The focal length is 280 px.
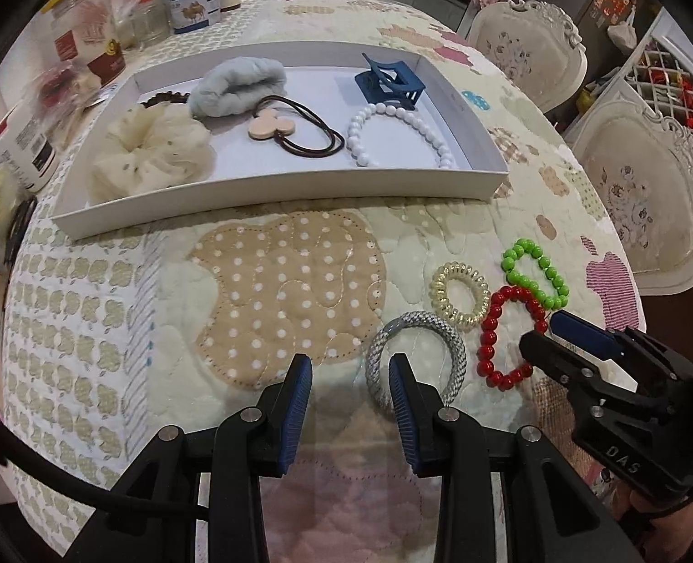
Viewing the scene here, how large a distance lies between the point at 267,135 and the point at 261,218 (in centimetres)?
7.2

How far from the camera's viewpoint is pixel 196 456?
0.202ft

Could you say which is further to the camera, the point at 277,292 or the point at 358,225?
the point at 358,225

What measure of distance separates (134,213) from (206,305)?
0.257 feet

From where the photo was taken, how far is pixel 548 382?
0.15 metres

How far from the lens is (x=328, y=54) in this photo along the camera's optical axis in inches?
9.11

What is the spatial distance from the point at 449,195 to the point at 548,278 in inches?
4.10

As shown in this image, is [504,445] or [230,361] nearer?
[504,445]

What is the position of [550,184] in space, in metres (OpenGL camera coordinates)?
(0.221, 0.108, -0.232)

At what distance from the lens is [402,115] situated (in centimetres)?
21.2

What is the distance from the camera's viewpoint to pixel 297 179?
144 mm

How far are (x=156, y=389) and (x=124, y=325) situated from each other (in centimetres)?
4.4

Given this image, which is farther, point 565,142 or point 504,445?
point 565,142

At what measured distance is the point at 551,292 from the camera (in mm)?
176

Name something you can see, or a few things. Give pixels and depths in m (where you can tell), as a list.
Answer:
- silver band [416,354]
- mouse-shaped charm [272,127]: 0.181 m
- white tray [278,197]: 0.160 m
- pale blue scrunchie [234,87]: 0.166 m
- cream scrunchie [151,152]: 0.138 m
- white bead bracelet [399,137]

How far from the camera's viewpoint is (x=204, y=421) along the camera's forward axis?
4.55 inches

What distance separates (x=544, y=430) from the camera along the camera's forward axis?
0.13 meters

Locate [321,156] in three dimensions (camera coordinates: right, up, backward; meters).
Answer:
(-0.018, 0.088, -0.183)
